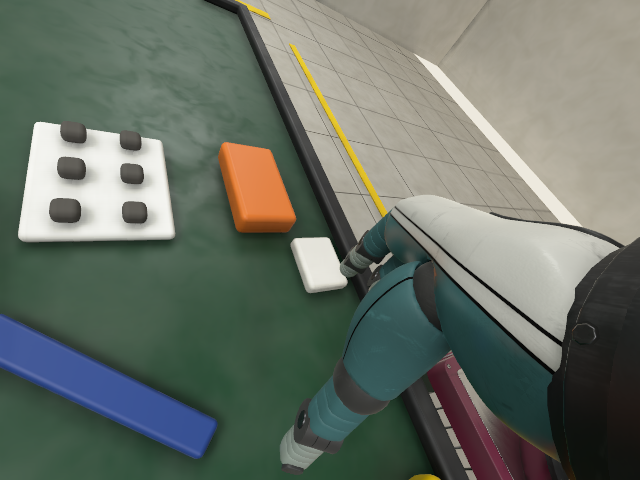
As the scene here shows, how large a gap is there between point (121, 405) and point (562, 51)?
6677 mm

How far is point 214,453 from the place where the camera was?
0.155 m

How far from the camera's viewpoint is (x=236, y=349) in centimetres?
19.0

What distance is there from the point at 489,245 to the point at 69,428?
0.618ft

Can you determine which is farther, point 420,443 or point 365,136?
point 365,136

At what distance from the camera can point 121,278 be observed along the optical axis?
0.595 ft

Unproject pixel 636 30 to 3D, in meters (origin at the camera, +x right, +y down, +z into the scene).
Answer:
(4.267, -2.825, 3.978)

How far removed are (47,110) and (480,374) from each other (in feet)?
1.033

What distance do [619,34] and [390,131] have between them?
4057 mm

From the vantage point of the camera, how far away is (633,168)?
4.028 meters

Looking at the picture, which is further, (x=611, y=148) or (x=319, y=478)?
(x=611, y=148)

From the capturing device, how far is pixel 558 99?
4.684 metres

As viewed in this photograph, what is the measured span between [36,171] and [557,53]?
21.837ft

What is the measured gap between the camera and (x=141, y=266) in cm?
19.1

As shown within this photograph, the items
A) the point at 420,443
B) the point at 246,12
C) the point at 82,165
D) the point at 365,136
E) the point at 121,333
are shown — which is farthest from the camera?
the point at 365,136

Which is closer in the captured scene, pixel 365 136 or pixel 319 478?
pixel 319 478

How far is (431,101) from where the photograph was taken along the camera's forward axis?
4422 mm

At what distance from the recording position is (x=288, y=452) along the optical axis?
4.99 inches

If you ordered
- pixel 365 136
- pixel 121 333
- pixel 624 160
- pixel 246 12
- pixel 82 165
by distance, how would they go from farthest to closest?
pixel 624 160 → pixel 365 136 → pixel 246 12 → pixel 82 165 → pixel 121 333

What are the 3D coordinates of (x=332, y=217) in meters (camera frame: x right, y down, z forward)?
(0.012, -0.022, 0.291)

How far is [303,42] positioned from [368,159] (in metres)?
1.815

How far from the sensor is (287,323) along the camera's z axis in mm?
217

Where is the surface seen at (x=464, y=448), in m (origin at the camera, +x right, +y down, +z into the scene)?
(0.151, 0.217, 0.308)
